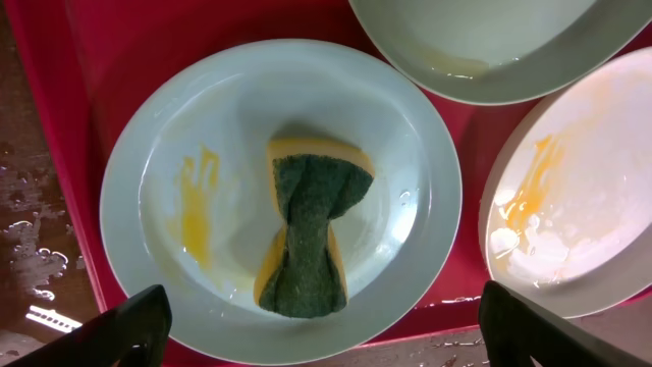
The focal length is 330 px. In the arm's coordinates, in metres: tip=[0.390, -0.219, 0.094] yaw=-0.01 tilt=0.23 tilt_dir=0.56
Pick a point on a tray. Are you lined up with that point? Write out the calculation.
Tray: at (103, 49)
Spot straight below the gripper: (298, 209)
Error right in the picture ~ -0.083 m
Error up in the picture ~ 0.071 m
Picture right, in the arm's axes = (cos(yaw), sin(yaw)) = (cos(-0.01), sin(-0.01)) = (1.000, -0.010)
Picture up, in the arm's axes = (-sin(yaw), cos(yaw)) = (0.010, 1.000)
Move = error right * picture right + error up * picture up = -0.083 * (1.000, -0.010) + 0.071 * (0.010, 1.000) = (-0.082, 0.072) m
Target = tip + move = (0.390, -0.219) + (-0.082, 0.072) = (0.308, -0.147) m
Distance to move = sqrt((-0.082)**2 + 0.072**2) = 0.109 m
Lined up (within 0.02 m)? 0.109 >= 0.02, so no
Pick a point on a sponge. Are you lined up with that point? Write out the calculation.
Sponge: at (320, 169)
Spot straight below the gripper: (298, 209)
Error right in the picture ~ 0.010 m
Error up in the picture ~ 0.019 m
Picture right, in the arm's axes = (cos(yaw), sin(yaw)) = (cos(-0.01), sin(-0.01)) = (1.000, -0.010)
Picture up, in the arm's axes = (-sin(yaw), cos(yaw)) = (0.010, 1.000)
Move = error right * picture right + error up * picture up = 0.010 * (1.000, -0.010) + 0.019 * (0.010, 1.000) = (0.010, 0.019) m
Target = tip + move = (0.390, -0.219) + (0.010, 0.019) = (0.400, -0.200) m
Distance to move = sqrt(0.010**2 + 0.019**2) = 0.021 m
Lined up (within 0.02 m)? 0.021 >= 0.02, so no
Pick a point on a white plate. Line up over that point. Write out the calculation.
White plate: at (290, 87)
Spot straight below the gripper: (298, 209)
Error right in the picture ~ 0.000 m
Error up in the picture ~ 0.055 m
Picture right, in the arm's axes = (cos(yaw), sin(yaw)) = (cos(-0.01), sin(-0.01)) = (1.000, -0.010)
Picture up, in the arm's axes = (-sin(yaw), cos(yaw)) = (0.010, 1.000)
Move = error right * picture right + error up * picture up = 0.000 * (1.000, -0.010) + 0.055 * (0.010, 1.000) = (0.001, 0.055) m
Target = tip + move = (0.390, -0.219) + (0.001, 0.055) = (0.391, -0.164) m
Distance to move = sqrt(0.001**2 + 0.055**2) = 0.055 m
Already lined up (within 0.02 m)? 0.055 >= 0.02, so no
